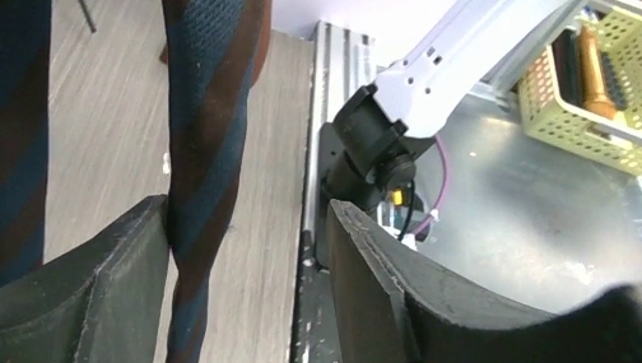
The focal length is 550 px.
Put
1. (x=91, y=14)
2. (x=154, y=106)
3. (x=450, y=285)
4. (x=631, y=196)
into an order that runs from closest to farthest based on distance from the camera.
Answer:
(x=450, y=285)
(x=154, y=106)
(x=91, y=14)
(x=631, y=196)

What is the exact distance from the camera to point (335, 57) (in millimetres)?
782

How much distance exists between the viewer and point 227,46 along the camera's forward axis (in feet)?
0.307

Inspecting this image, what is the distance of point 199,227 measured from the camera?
12.8cm

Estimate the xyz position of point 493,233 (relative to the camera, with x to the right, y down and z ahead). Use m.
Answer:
(0.204, 0.061, 0.694)

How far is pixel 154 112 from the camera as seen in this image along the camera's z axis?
0.602m

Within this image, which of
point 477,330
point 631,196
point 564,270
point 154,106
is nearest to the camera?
point 477,330

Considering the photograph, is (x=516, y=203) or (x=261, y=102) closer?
(x=261, y=102)

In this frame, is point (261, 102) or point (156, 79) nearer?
point (156, 79)

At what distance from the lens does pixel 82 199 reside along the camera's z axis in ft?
1.661

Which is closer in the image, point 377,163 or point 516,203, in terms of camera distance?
point 377,163

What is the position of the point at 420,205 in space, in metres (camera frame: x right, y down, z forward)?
(0.115, 0.027, 0.672)

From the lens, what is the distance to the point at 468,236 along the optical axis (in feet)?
2.209

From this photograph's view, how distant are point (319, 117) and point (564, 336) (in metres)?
0.658

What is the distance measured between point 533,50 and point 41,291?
0.849 meters

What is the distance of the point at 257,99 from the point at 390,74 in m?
0.223

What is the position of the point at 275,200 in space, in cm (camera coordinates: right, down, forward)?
(-5.0, 2.0, 59.8)

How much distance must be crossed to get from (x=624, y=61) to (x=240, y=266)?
2.609 feet

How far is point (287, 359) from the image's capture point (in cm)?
50.1

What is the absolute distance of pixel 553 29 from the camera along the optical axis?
2.579 feet

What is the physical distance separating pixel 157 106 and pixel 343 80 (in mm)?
268

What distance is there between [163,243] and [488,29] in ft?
1.245

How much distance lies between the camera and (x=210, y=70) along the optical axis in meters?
0.096
